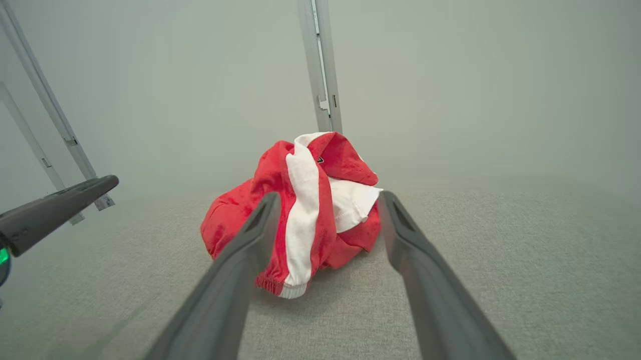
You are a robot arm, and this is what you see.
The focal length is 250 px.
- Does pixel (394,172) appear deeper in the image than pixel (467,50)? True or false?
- True.
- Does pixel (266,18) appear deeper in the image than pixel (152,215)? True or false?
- True.
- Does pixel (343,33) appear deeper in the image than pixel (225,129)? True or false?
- False.
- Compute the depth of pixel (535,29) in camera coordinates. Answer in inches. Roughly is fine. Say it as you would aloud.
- Twenty-two inches.
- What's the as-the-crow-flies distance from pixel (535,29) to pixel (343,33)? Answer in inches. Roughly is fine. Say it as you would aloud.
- Eighteen inches.
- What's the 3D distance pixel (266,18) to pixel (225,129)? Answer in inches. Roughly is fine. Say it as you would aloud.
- Fourteen inches.
